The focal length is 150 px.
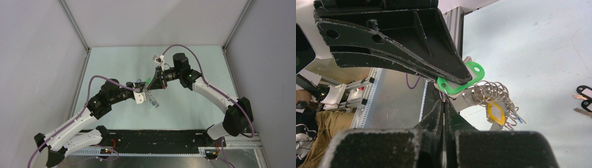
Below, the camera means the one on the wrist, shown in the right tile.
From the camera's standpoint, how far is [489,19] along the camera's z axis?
0.545m

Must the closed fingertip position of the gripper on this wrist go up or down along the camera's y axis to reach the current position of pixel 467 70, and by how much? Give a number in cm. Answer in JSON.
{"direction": "up", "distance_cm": 2.9}

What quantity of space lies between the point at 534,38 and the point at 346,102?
932 millimetres

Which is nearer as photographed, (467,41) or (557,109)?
(557,109)

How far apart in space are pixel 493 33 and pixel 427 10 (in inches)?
16.70

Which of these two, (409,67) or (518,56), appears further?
(518,56)

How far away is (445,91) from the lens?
123mm

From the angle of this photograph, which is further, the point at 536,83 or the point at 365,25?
the point at 536,83

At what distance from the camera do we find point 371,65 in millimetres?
143

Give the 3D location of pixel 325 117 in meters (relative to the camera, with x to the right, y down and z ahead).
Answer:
(-0.757, 0.205, 0.942)

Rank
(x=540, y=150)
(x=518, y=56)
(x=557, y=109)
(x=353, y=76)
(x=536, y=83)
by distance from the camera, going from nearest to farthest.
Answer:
(x=540, y=150) < (x=557, y=109) < (x=536, y=83) < (x=518, y=56) < (x=353, y=76)

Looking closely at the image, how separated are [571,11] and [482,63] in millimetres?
265

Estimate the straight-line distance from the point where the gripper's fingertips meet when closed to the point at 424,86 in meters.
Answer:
0.434

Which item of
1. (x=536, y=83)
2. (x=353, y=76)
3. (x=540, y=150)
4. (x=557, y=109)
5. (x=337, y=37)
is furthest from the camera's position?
(x=353, y=76)

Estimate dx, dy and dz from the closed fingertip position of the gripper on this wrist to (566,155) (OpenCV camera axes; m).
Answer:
(0.233, 0.119, 0.135)

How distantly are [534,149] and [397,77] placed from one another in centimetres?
72.0

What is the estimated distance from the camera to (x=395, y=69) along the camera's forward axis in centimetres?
14.2

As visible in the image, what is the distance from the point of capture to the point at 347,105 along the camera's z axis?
0.813m

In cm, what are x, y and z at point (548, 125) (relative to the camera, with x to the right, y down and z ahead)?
(22.3, 8.8, 31.9)

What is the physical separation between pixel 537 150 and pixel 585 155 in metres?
0.357

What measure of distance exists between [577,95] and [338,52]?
41.8 cm

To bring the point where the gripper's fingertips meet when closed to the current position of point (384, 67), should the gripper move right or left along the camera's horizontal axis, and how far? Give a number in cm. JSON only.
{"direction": "left", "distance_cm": 5.8}

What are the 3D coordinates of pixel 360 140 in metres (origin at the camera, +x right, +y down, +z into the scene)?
(-0.018, 0.012, 0.033)

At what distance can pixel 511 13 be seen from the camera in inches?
19.74

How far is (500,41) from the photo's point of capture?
0.478 meters

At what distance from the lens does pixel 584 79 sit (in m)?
0.319

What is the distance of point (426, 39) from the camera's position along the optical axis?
0.132 metres
